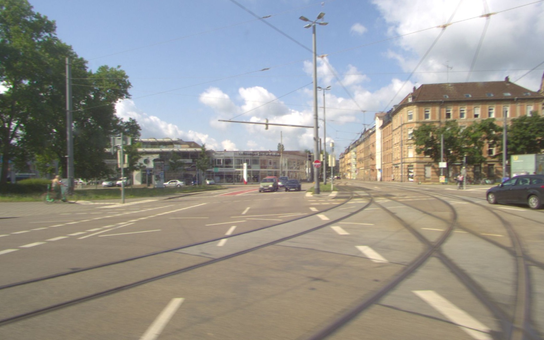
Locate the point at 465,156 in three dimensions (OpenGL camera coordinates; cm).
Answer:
(3381, 235, -5613)

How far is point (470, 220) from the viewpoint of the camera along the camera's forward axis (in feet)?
34.6

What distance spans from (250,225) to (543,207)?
13613mm

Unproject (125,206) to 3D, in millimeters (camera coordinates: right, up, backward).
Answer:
(-8469, -2017, -18667)

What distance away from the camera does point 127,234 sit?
8288 millimetres

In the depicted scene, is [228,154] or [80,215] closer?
[80,215]

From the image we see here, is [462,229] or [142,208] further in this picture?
[142,208]

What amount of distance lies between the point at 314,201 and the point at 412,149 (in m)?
45.4

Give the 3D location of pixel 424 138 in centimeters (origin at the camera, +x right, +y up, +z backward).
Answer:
(2564, 517, -5400)

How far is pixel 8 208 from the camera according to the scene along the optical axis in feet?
55.6

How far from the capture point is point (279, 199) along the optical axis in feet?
68.7

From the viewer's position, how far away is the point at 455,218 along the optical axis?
11130 millimetres

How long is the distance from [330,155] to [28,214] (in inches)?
973

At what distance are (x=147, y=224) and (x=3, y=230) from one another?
12.5 feet

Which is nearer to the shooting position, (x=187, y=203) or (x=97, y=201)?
(x=187, y=203)

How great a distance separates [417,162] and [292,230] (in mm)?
61447

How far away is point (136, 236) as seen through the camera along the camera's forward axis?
8130 millimetres

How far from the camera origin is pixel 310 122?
2645 cm

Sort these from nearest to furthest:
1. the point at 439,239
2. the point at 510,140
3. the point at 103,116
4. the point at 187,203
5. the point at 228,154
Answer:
1. the point at 439,239
2. the point at 187,203
3. the point at 103,116
4. the point at 510,140
5. the point at 228,154

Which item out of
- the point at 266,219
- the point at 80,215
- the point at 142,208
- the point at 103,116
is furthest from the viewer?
the point at 103,116

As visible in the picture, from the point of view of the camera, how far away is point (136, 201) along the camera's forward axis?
23.0 metres

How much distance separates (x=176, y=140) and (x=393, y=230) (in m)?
74.4

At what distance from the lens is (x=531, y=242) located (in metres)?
7.07
